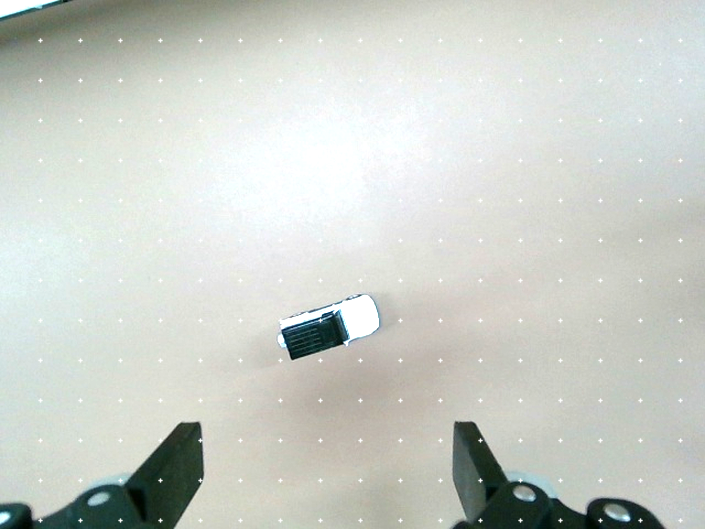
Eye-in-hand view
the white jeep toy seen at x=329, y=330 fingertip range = 368 mm.
